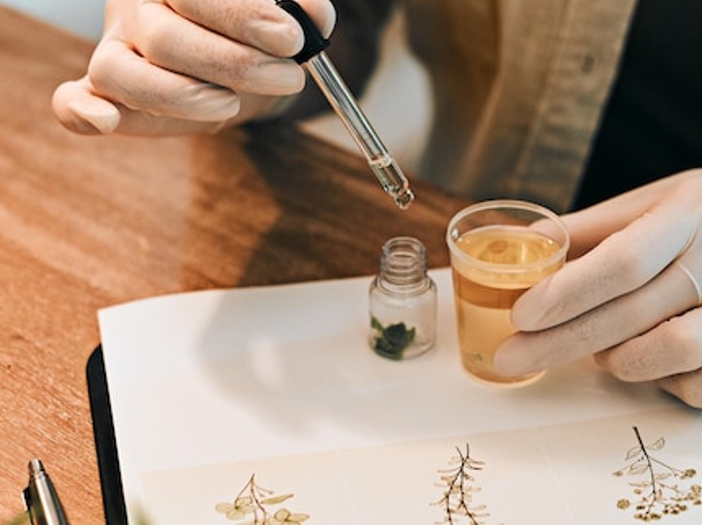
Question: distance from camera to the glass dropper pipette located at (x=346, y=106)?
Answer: It's 67.8 centimetres away.

